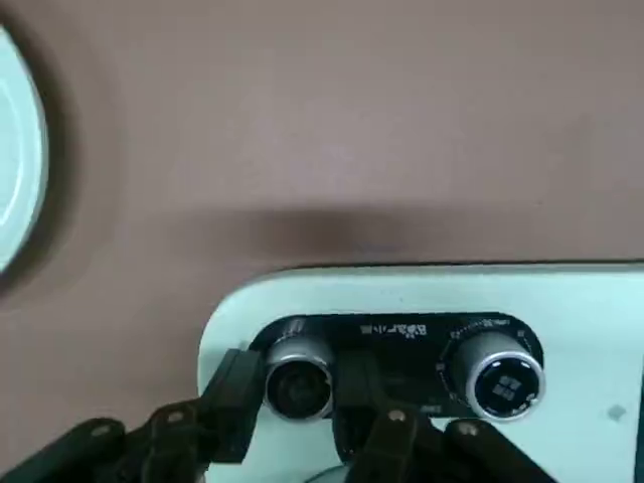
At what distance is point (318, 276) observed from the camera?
0.571 feet

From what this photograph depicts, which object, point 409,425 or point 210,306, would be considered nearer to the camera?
point 409,425

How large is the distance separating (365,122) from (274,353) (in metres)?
0.134

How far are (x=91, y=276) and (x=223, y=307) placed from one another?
10.9 centimetres

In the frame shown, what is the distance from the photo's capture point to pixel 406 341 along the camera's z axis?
0.575 ft

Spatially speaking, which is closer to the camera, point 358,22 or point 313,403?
point 313,403

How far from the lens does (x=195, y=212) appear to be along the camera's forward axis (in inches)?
8.87

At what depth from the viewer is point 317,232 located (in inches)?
8.91

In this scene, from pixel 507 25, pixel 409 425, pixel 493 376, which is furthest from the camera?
pixel 507 25

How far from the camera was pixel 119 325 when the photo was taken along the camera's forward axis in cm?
23.5

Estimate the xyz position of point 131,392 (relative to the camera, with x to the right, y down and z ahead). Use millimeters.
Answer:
(-121, 92, 241)

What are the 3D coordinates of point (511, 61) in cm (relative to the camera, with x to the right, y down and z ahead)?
(10.2, -10.1, 21.2)

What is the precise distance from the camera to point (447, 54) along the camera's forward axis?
0.695 feet

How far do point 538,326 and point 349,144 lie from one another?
13.2cm

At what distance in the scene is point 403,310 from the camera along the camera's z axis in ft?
0.569

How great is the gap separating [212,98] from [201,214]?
6.6 cm

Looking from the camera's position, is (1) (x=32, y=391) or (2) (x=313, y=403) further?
(1) (x=32, y=391)

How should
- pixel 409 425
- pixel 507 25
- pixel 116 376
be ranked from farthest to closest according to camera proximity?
pixel 116 376 > pixel 507 25 > pixel 409 425

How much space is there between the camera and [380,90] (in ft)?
0.705

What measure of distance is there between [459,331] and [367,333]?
4.1 centimetres

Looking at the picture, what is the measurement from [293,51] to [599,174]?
0.610ft

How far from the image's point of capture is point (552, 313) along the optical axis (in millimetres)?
173

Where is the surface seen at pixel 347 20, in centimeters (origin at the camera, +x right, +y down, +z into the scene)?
(1.2, -12.2, 21.0)
